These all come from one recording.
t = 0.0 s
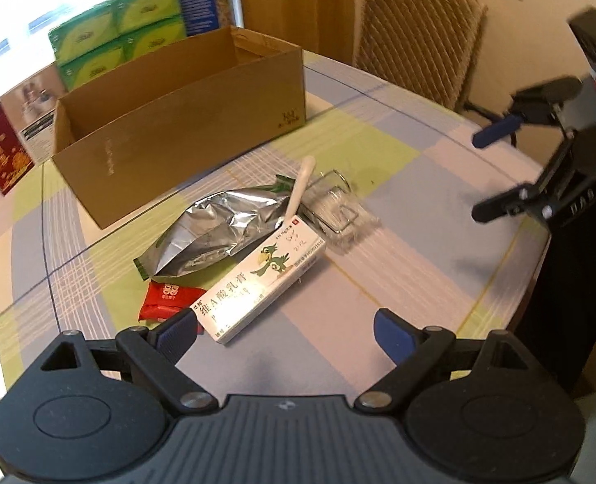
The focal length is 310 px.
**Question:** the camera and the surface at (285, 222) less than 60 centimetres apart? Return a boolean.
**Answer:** true

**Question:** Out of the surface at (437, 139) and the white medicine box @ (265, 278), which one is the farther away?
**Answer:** surface at (437, 139)

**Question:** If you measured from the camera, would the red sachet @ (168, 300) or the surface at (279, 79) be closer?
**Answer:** red sachet @ (168, 300)

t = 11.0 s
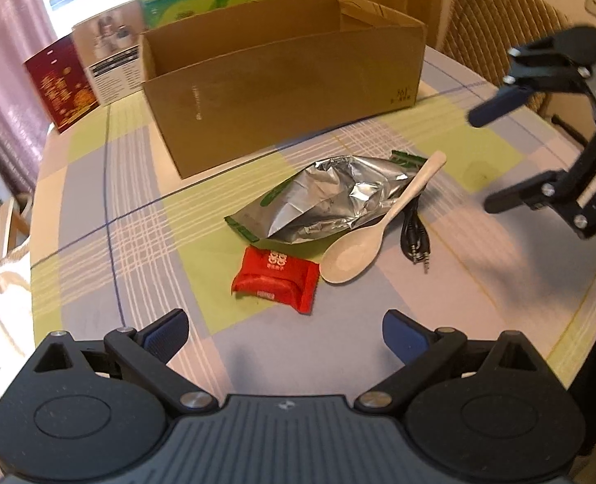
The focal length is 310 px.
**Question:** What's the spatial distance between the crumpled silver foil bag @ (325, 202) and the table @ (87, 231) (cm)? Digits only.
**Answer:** 26.1

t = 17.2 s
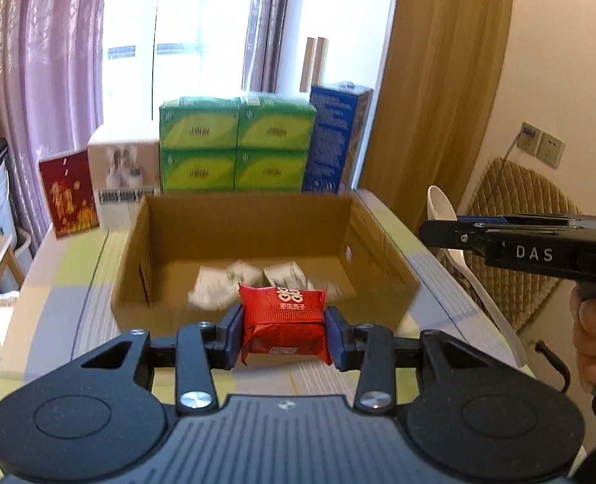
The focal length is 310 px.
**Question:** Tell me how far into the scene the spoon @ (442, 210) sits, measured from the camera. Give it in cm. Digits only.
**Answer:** 21.5

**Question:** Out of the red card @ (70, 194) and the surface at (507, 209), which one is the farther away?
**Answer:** surface at (507, 209)

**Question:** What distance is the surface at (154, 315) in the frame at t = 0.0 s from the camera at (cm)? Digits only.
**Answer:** 24.6

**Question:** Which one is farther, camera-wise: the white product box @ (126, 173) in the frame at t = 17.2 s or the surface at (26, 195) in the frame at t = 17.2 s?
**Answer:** surface at (26, 195) in the frame at t = 17.2 s

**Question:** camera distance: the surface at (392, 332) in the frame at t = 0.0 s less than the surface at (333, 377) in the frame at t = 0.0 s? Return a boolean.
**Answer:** true

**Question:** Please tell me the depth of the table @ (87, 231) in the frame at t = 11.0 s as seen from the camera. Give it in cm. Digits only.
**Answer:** 28.8

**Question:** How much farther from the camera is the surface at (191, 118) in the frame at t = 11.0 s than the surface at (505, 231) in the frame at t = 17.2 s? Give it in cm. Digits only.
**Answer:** 12.8

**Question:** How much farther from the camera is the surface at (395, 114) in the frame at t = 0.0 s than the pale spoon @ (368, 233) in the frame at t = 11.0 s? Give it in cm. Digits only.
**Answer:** 19.8

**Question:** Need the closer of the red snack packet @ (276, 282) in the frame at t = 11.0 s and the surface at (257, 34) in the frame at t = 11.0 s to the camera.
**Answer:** red snack packet @ (276, 282) in the frame at t = 11.0 s

